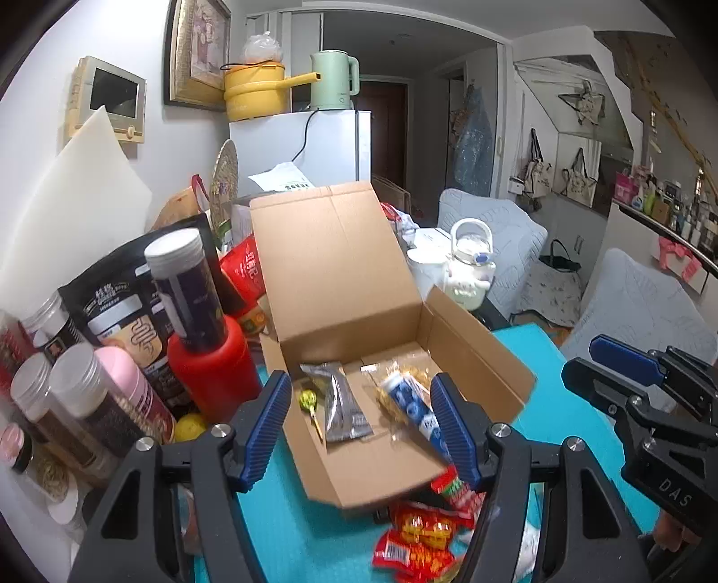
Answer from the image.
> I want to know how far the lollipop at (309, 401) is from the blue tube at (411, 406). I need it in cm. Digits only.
13.8
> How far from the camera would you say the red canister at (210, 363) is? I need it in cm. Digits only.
25.5
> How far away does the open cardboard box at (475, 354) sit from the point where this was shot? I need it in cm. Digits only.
34.3
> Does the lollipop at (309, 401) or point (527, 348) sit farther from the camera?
point (527, 348)
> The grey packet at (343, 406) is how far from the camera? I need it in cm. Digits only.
33.3
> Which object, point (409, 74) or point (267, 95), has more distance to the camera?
point (409, 74)
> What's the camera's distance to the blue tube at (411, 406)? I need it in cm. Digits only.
31.1
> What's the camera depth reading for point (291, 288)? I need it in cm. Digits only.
38.7
